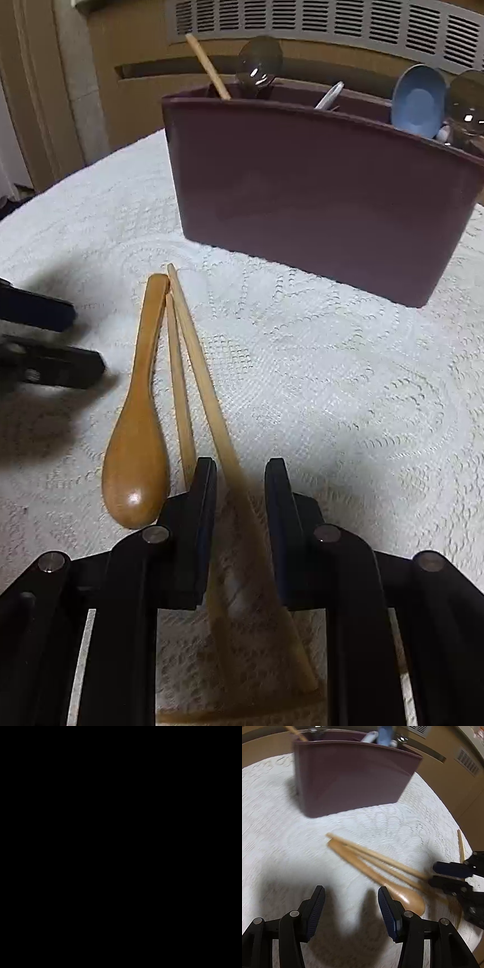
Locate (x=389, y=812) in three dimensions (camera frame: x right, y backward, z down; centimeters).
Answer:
(4.6, -21.6, -5.9)

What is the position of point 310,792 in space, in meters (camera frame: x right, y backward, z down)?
(-0.058, -0.131, -0.064)

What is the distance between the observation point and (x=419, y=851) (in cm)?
18.9

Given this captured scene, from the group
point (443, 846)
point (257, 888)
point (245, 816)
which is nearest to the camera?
point (257, 888)

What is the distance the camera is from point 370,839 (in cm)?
17.3

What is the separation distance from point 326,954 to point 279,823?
170 mm

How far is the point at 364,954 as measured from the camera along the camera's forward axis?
9.9cm

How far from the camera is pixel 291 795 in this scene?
0.18m

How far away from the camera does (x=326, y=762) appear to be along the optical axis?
0.11m

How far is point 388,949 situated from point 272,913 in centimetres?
12.9

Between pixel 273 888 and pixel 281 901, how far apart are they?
17mm

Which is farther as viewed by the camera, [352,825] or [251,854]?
[352,825]

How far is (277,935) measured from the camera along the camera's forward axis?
0.05m

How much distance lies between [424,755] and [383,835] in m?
0.40

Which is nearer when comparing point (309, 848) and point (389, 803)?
point (309, 848)

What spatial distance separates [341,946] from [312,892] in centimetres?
6.5

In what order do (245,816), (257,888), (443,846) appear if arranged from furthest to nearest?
(443,846) → (245,816) → (257,888)

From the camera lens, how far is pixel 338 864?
14.4cm

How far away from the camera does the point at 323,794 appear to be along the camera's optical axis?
14.2 cm

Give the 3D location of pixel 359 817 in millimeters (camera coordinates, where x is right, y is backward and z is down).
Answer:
(-5, -189, -43)

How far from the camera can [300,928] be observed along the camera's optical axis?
6.0 cm

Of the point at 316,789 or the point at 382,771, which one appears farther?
the point at 382,771

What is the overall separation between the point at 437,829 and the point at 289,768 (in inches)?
13.61
